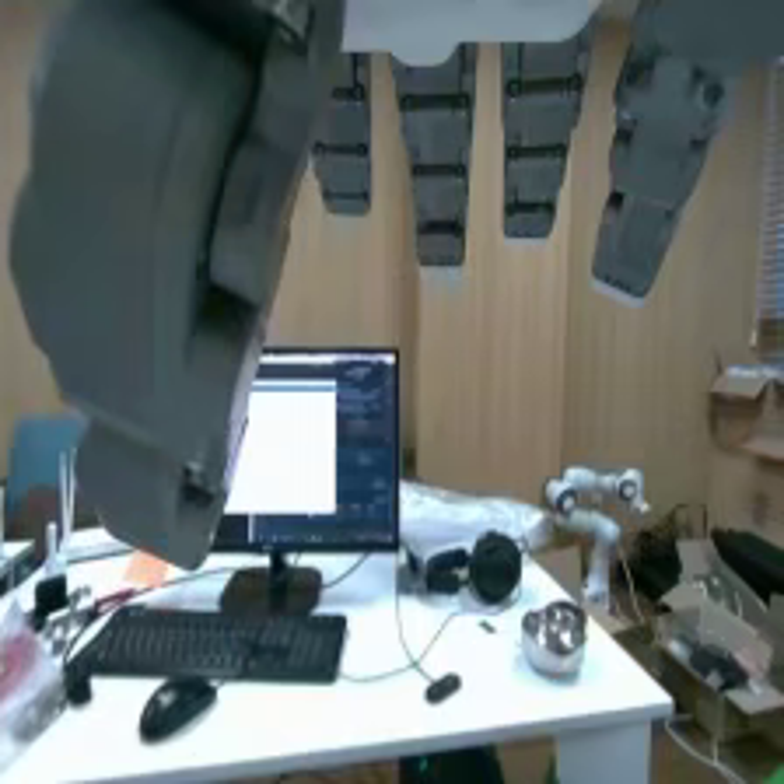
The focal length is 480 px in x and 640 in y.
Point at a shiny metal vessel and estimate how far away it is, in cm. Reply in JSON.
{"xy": [554, 642], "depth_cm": 81.2}
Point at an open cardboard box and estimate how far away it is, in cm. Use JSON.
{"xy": [736, 715], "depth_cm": 177.6}
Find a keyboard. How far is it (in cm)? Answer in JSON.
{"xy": [215, 645], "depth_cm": 83.0}
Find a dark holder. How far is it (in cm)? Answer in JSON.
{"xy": [50, 596], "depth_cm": 93.7}
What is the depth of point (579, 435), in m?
3.130
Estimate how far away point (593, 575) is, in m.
2.567
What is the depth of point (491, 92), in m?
2.623
